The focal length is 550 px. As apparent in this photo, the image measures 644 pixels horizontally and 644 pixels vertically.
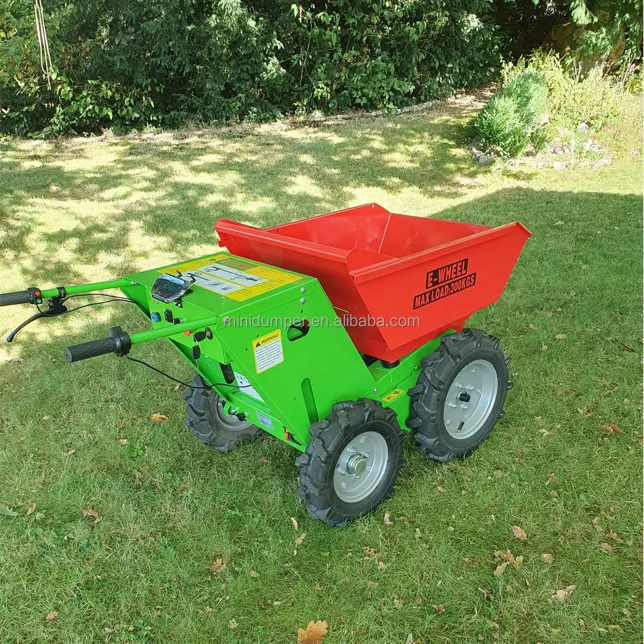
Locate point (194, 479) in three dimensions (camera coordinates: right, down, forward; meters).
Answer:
(-0.79, 0.98, 3.42)

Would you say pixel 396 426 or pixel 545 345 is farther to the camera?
pixel 545 345

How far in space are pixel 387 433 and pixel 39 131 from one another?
40.8ft

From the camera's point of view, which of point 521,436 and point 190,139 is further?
point 190,139

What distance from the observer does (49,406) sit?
162 inches

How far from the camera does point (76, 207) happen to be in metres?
8.00

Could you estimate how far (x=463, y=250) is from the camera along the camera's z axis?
300cm

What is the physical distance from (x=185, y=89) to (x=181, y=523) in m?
12.3

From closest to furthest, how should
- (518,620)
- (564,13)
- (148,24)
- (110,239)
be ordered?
(518,620) → (110,239) → (148,24) → (564,13)

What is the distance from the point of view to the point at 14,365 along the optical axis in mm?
4648

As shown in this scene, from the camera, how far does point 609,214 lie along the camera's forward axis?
7.14 meters

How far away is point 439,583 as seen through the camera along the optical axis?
8.90 ft

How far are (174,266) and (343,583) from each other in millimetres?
1821

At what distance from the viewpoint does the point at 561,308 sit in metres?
5.12

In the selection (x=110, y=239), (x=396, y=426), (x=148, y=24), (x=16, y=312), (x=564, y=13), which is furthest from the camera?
(x=564, y=13)

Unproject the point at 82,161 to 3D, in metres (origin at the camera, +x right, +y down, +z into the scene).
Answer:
(-4.48, -2.99, 10.30)

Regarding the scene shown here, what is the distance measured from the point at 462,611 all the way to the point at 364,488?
2.59 ft

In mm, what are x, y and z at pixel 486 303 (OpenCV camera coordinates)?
(1017, -117, 3410)

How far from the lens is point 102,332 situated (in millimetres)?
5074

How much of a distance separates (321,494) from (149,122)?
1206 centimetres

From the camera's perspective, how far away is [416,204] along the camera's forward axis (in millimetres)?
8086

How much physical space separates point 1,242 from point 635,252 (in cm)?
744
